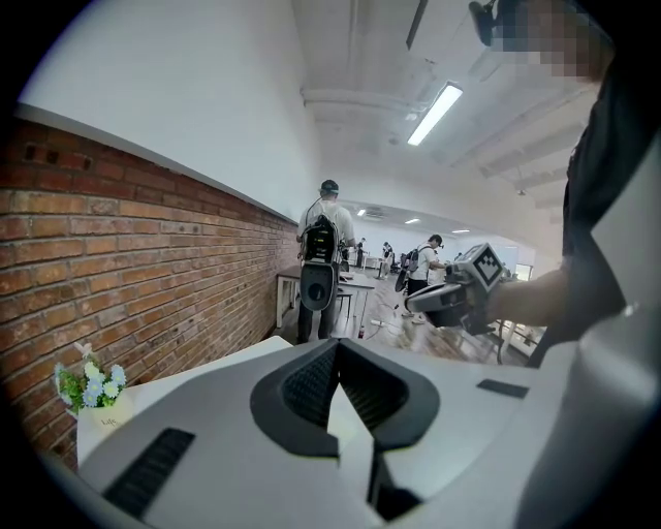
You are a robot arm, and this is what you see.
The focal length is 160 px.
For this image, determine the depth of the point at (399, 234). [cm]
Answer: 513.2
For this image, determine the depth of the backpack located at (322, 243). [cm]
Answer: 142.7
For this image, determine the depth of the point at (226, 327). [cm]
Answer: 94.5
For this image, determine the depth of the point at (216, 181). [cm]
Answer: 57.0
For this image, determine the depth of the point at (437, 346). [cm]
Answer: 185.5
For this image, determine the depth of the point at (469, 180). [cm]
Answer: 268.5
